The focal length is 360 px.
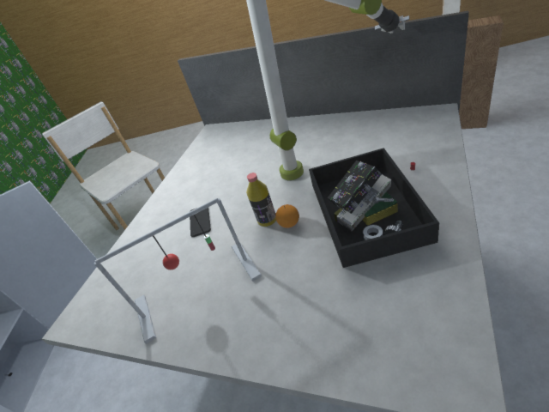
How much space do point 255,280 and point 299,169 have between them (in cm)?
47.0

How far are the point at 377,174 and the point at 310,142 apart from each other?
50.6 cm

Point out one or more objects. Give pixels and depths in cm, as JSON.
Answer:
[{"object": "phone", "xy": [203, 221], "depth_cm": 124.2}, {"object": "bottle", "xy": [260, 201], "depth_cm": 109.0}, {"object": "box", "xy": [364, 204], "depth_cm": 102.4}]

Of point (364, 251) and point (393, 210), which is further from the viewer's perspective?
point (393, 210)

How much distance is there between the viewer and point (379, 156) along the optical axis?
1.206 metres

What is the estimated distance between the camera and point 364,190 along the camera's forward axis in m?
1.010

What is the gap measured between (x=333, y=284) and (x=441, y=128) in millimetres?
783

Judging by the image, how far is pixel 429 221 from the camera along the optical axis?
947 mm

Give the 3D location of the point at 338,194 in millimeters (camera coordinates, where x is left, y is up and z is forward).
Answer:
(-186, 34, 1040)

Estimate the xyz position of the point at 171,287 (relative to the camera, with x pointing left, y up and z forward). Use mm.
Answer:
(306, -243, 1061)

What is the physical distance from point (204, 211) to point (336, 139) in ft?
1.965

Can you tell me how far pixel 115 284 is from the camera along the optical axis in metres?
0.888

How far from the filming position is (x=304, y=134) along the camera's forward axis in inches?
60.30

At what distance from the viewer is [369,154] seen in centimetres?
119.6

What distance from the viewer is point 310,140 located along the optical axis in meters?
1.484

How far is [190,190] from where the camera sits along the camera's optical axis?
1.422 meters

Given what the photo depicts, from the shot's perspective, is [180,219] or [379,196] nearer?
[180,219]
